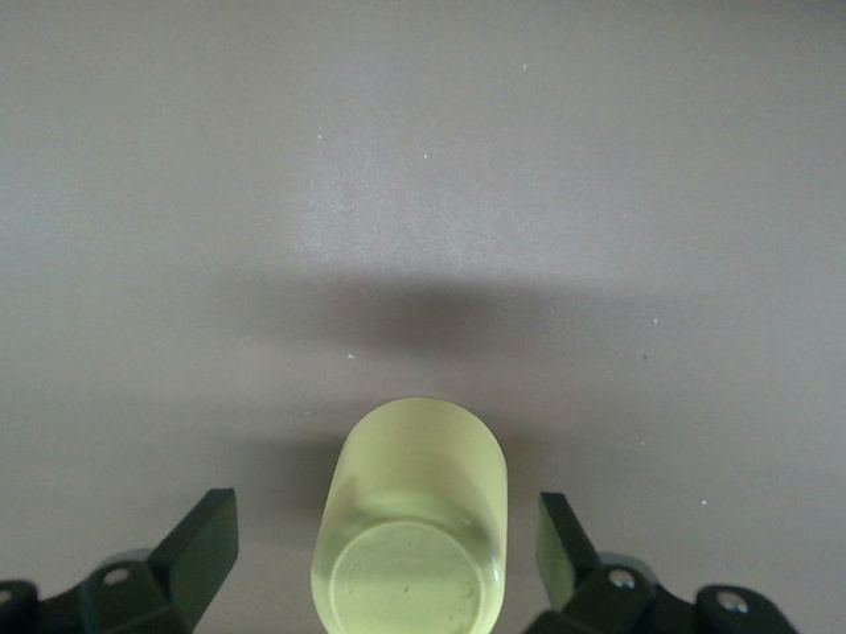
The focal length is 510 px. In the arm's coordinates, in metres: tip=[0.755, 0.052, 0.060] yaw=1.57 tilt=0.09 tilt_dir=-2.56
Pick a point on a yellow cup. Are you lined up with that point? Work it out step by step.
Yellow cup: at (410, 554)
Where the gripper would land: (392, 505)
Gap right in the image ≈ 0.007 m
Gap up in the image ≈ -0.005 m
Image right, in the arm's axes = (cos(yaw), sin(yaw)) = (cos(1.57), sin(1.57)) = (0.001, 1.000)
Image up, in the arm's axes = (-sin(yaw), cos(yaw)) = (-1.000, 0.001)
Move = gap right × image right + gap up × image up = 0.007 × (0.001, 1.000) + (-0.005) × (-1.000, 0.001) = (0.005, 0.007) m
Goal = tip + move = (0.755, 0.052) + (0.005, 0.007) = (0.760, 0.059) m
Length of the move = √(0.005² + 0.007²) = 0.009 m
Lined up (within 0.02 m)? 0.009 < 0.02, so yes
